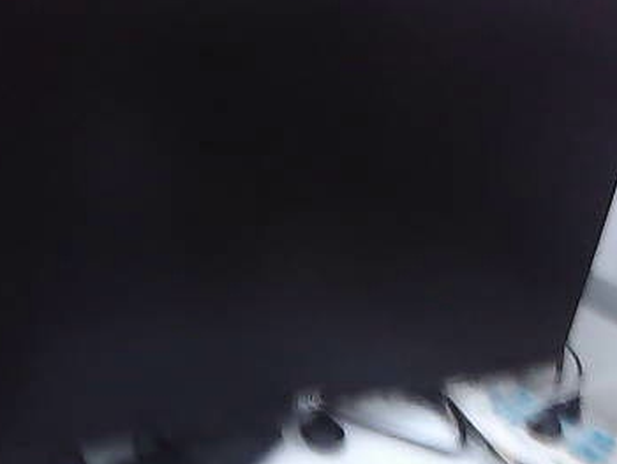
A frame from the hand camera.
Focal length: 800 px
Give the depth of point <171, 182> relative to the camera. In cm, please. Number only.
44.5
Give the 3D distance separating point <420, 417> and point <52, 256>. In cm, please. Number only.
44.7
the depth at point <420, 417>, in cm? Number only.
76.1
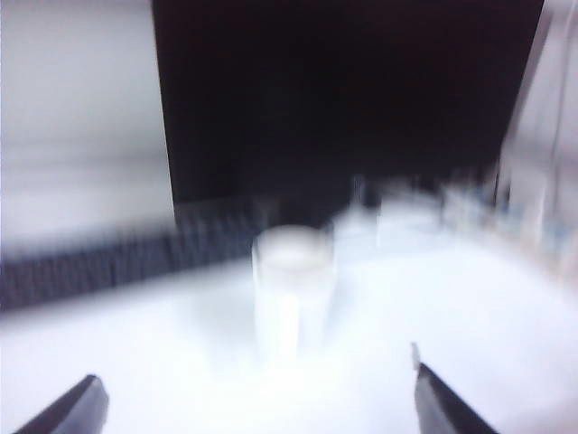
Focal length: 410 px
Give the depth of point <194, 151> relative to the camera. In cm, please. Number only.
50.1
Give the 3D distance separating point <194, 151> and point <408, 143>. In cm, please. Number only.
31.5
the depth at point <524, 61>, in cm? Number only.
60.9
